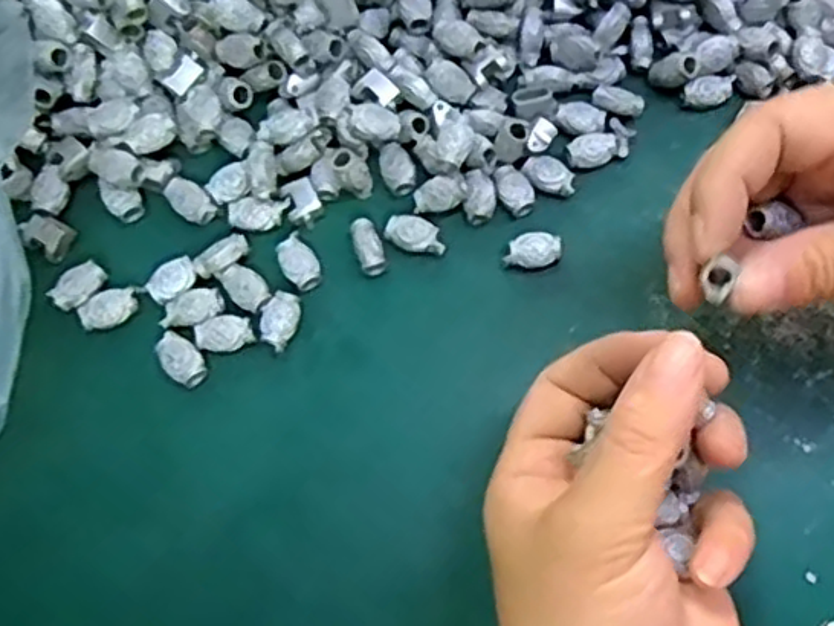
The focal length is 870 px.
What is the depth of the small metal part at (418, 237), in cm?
31.9
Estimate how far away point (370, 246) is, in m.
0.311
